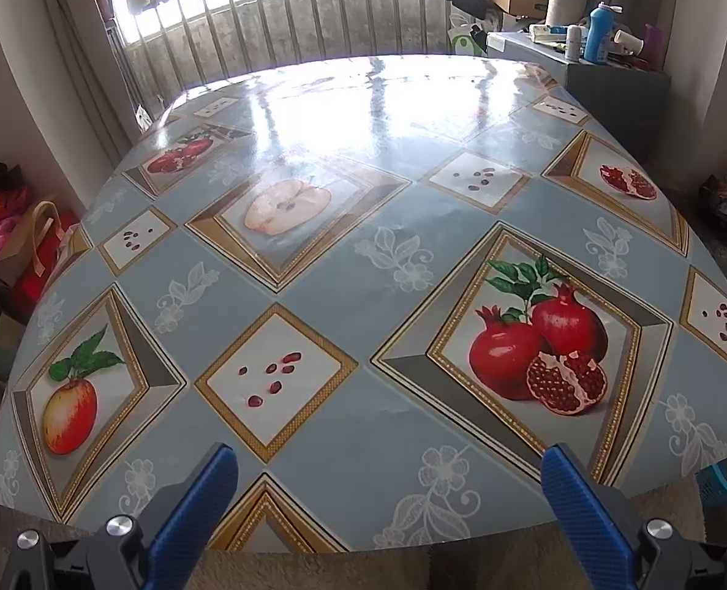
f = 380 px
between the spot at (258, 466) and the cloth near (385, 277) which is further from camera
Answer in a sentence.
The cloth near (385, 277) is further away.
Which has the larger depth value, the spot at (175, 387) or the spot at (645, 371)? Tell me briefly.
The spot at (175, 387), by depth.
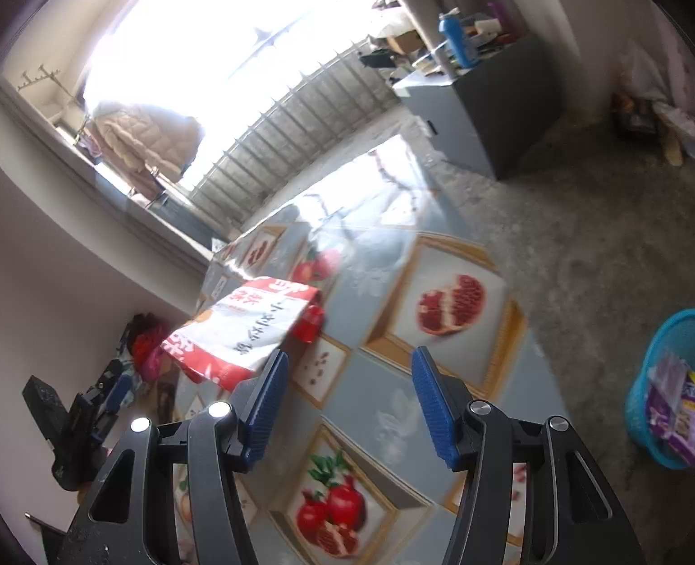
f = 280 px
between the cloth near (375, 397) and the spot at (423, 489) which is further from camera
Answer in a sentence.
The cloth near (375, 397) is further away.
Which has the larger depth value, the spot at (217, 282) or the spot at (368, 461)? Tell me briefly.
The spot at (217, 282), by depth.
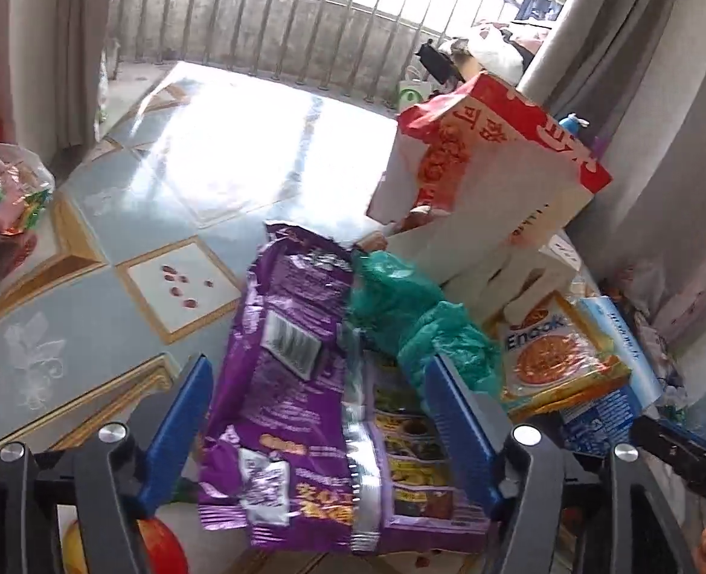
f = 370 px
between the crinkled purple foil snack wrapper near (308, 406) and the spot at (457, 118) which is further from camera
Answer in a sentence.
The spot at (457, 118) is further away.
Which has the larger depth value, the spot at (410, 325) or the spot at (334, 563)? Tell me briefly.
The spot at (410, 325), by depth.
